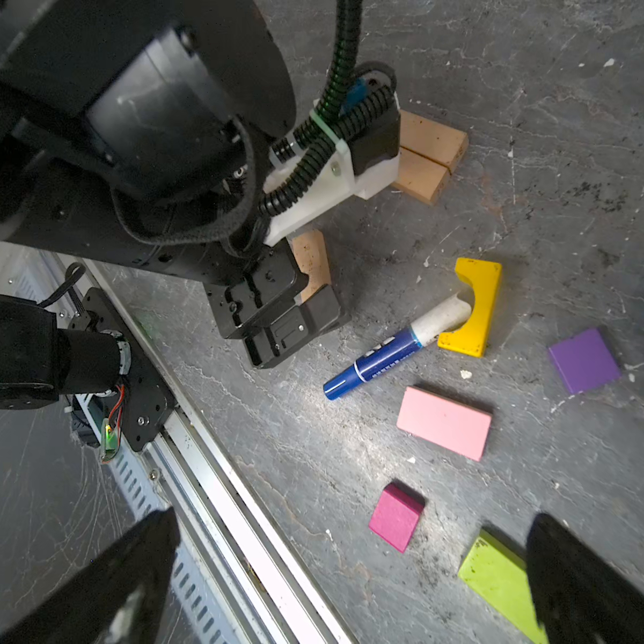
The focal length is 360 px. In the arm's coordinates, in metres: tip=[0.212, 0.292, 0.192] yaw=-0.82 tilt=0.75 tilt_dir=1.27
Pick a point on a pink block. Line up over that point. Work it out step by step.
Pink block: pixel (435, 419)
Going straight down, the gripper lands at: (450, 441)
Gap right in the image ~ -0.009 m
Gap up in the image ~ 0.014 m
Image right, in the arm's axes = (cos(yaw), sin(yaw)) = (cos(-0.82), sin(-0.82)) = (0.682, -0.731)
Image up, in the arm's axes = (-sin(yaw), cos(yaw)) = (0.731, 0.682)
Move = gap right * image right + gap up * image up = -0.009 * (0.682, -0.731) + 0.014 * (0.731, 0.682) = (0.004, 0.016) m
Target = tip + move = (0.212, 0.292) + (0.004, 0.016) = (0.216, 0.308) m
Length of the move = sqrt(0.004**2 + 0.016**2) = 0.016 m
Lined up before the move (within 0.02 m)? 0.016 < 0.02, so yes
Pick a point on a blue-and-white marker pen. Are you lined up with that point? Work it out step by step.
Blue-and-white marker pen: pixel (449, 314)
Going straight down, the gripper lands at: (450, 441)
Gap right in the image ~ 0.004 m
Gap up in the image ~ 0.081 m
Image right, in the arm's axes = (cos(yaw), sin(yaw)) = (cos(-0.82), sin(-0.82)) = (0.682, -0.731)
Image up, in the arm's axes = (-sin(yaw), cos(yaw)) = (0.731, 0.682)
Move = gap right * image right + gap up * image up = 0.004 * (0.682, -0.731) + 0.081 * (0.731, 0.682) = (0.062, 0.052) m
Target = tip + move = (0.212, 0.292) + (0.062, 0.052) = (0.274, 0.344) m
Length of the move = sqrt(0.062**2 + 0.052**2) = 0.081 m
Lined up (within 0.02 m)? 0.081 >= 0.02, so no
